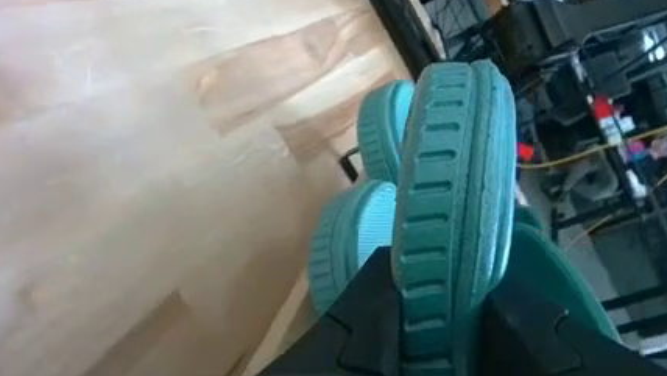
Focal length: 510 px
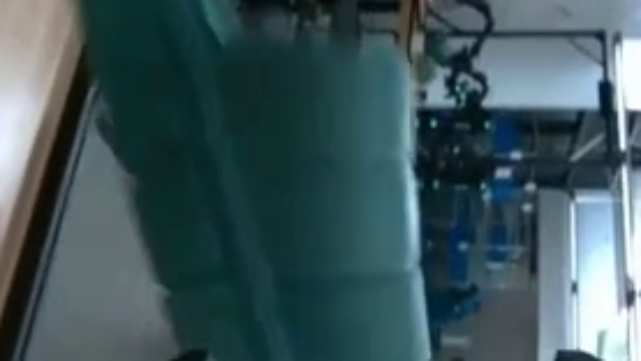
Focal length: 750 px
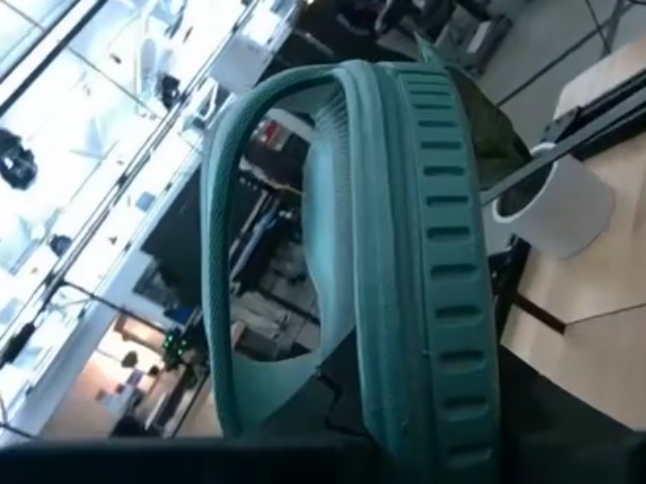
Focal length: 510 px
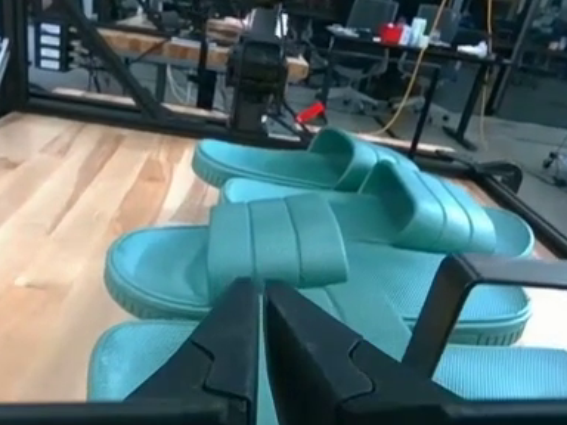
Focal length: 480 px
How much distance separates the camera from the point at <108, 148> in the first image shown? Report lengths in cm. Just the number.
22.9
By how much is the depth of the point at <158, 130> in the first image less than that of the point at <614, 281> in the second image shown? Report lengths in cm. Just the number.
400.6
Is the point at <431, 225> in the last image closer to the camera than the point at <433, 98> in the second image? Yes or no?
yes
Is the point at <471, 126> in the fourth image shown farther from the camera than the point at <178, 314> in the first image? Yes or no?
yes
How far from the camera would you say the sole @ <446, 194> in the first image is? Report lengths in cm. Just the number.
8.6
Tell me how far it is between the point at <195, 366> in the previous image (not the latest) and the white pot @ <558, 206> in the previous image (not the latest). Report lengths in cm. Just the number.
291.7
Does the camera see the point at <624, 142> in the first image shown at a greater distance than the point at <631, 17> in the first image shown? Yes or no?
yes
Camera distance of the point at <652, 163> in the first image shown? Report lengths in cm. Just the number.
419.1
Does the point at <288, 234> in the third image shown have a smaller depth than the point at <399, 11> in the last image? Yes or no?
yes
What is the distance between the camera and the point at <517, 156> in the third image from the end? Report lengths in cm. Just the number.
438.6
